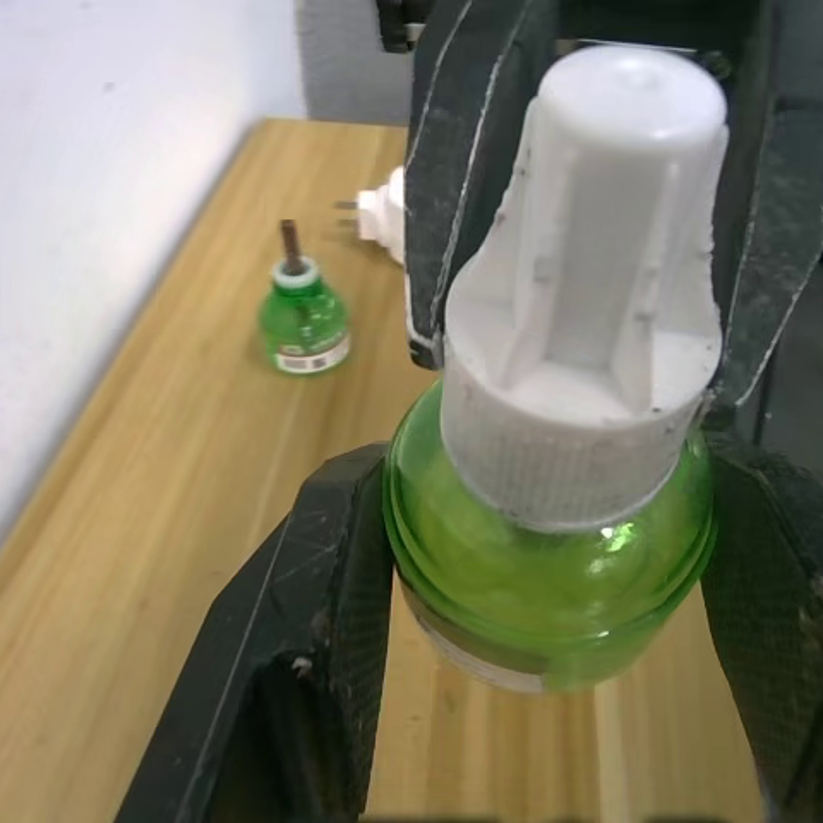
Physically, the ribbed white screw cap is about 1.7 inches in length.
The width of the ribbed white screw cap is 0.9 inches.
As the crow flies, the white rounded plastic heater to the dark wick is 4.3 inches.
